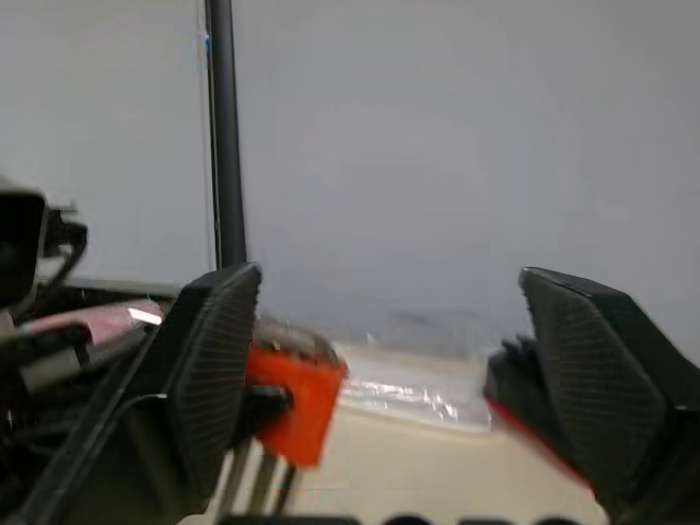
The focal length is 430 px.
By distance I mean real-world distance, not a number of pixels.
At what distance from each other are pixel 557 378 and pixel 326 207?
737mm

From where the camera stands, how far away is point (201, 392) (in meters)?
0.067

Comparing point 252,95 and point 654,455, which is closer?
point 654,455

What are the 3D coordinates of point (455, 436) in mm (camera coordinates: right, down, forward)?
(114, 182, 443)

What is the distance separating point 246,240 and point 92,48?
47.3cm

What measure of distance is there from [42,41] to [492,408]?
103.5cm

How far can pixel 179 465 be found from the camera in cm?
6.5

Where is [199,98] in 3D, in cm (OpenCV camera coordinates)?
(-27.7, -30.7, 82.1)

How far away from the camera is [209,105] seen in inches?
32.61

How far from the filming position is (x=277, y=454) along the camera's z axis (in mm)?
135

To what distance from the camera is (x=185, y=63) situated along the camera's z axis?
0.809 meters

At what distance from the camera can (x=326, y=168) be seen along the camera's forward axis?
2.627 ft

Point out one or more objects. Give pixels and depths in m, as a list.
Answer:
- holder [299,406]: 0.134 m

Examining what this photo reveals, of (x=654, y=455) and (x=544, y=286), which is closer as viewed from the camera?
(x=654, y=455)

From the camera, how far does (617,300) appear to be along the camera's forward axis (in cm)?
7.2

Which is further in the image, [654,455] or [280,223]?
[280,223]

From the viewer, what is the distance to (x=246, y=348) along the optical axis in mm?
92
